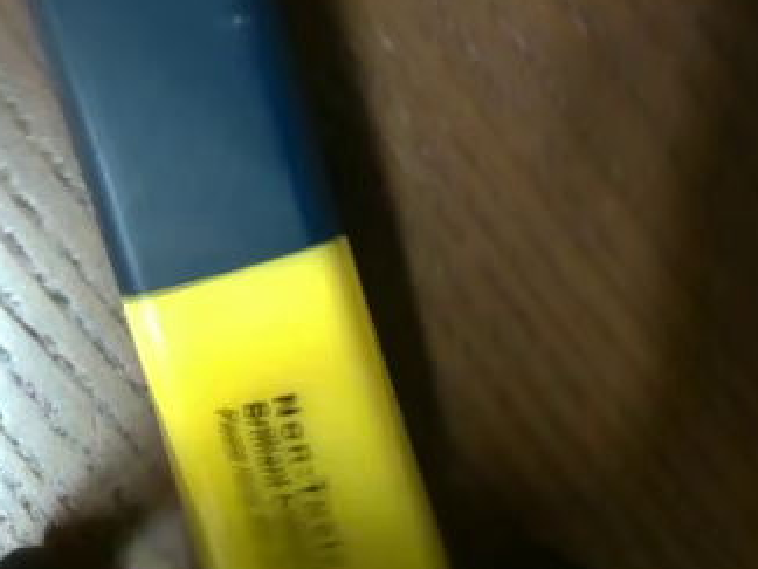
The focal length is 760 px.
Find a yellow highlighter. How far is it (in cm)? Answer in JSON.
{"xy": [317, 535], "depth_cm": 8.0}
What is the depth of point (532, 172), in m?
0.09
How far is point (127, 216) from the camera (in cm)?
7.7
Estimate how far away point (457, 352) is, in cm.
9.3
